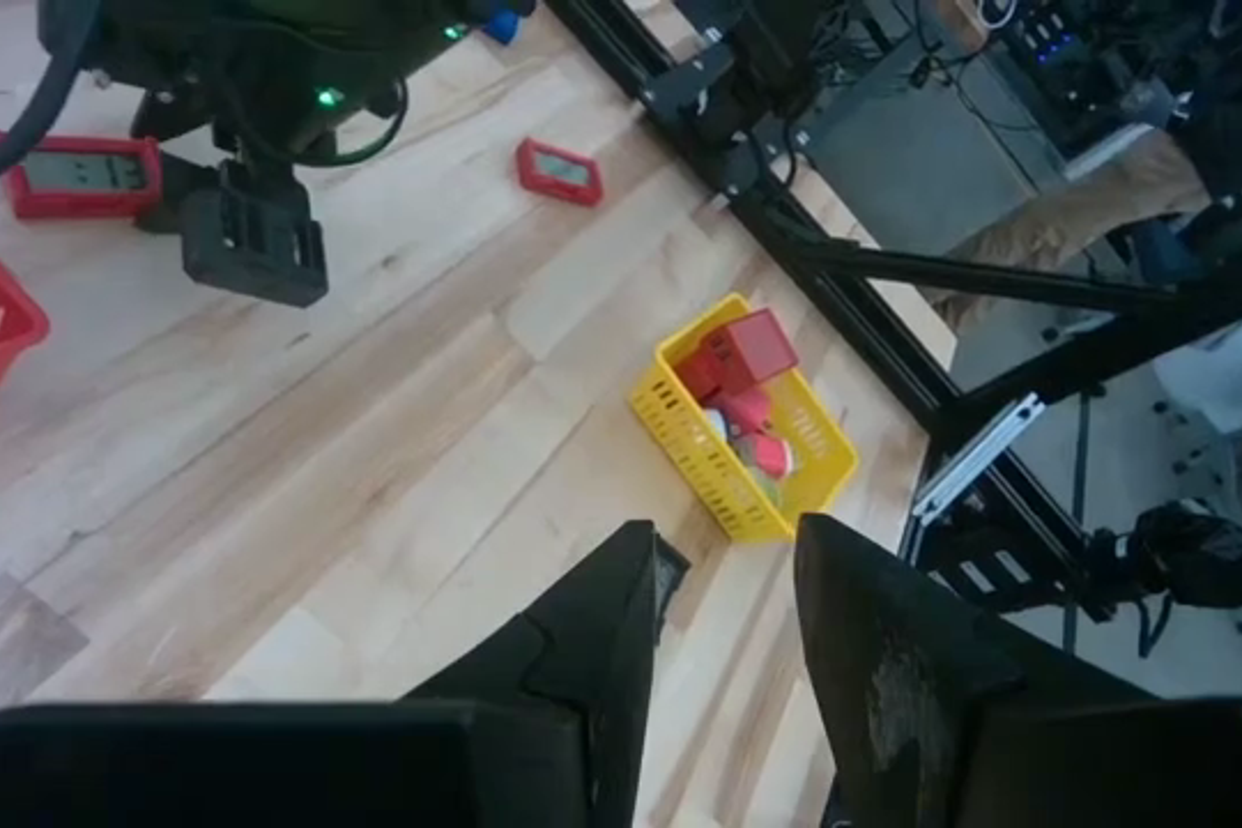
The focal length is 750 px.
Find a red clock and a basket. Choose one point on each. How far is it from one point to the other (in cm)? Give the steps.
Red clock: at (555, 173), depth ≈ 54.6 cm
Basket: at (755, 520), depth ≈ 48.7 cm
Difference in the image plane ≈ 28.4 cm
Depth difference = 54.6 - 48.7 = 5.9 cm
Straight-line distance = sqrt(difference in the image plane^2 + depth difference^2) = sqrt(28.4^2 + 5.9^2) = 29.0 cm
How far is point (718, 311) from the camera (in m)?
0.518
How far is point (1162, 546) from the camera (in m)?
0.713
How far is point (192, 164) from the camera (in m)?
0.351
